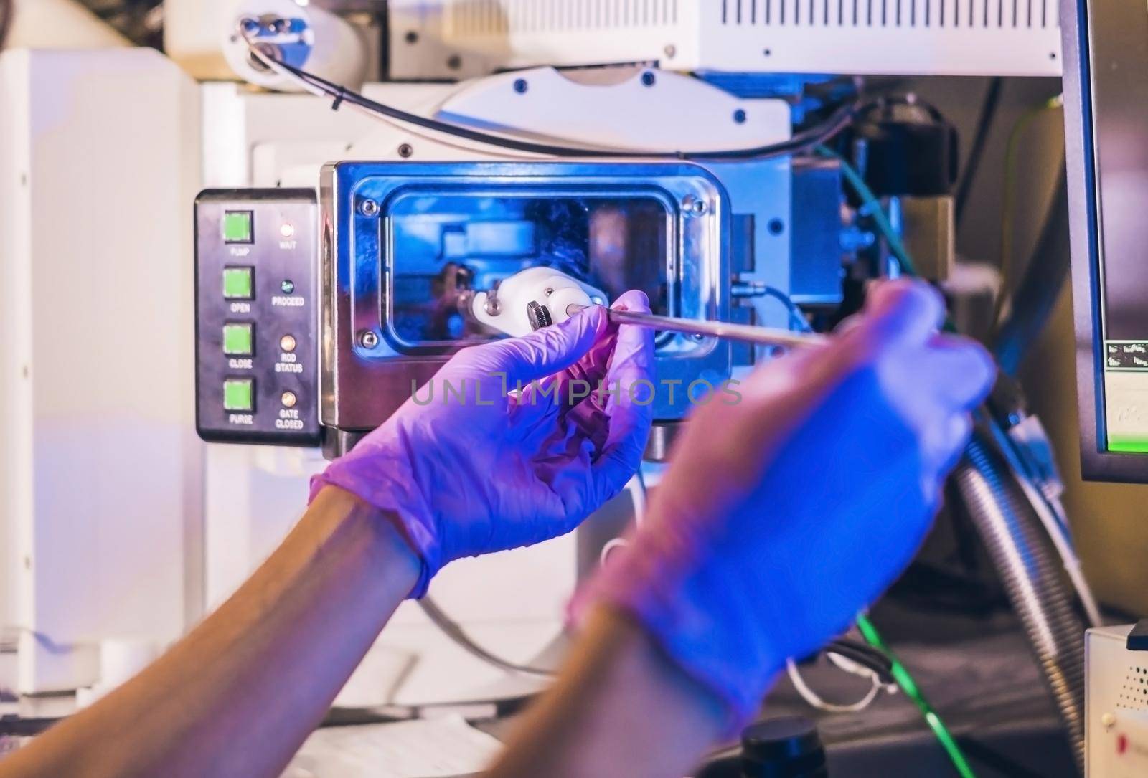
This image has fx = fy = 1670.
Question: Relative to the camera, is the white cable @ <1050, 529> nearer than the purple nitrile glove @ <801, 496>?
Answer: no

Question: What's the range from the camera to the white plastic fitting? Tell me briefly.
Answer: Around 80.4 cm.

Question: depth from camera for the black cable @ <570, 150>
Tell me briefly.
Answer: Close to 86.8 cm.

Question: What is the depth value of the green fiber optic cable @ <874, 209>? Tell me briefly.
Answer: Roughly 95.5 cm.

